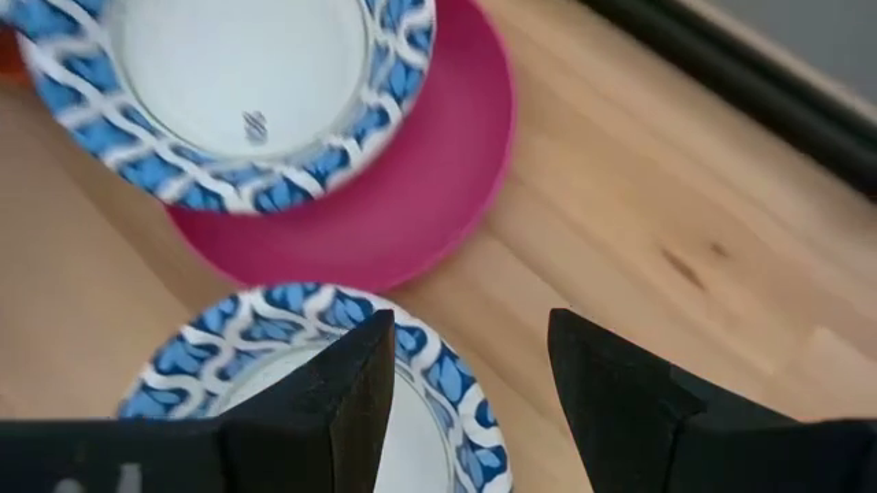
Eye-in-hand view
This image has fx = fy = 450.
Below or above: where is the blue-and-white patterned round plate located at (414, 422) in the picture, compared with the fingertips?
below

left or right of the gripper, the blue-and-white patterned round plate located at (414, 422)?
left

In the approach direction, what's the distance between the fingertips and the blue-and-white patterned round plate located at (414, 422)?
3.3 in

